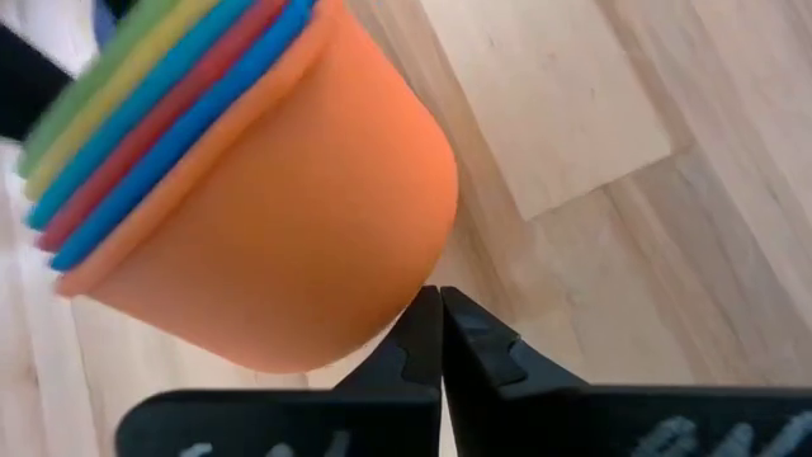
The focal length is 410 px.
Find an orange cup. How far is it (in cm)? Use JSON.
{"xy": [272, 254], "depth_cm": 7.0}
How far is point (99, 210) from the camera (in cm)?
6.1
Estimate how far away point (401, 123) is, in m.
0.079
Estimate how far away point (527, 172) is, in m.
0.119
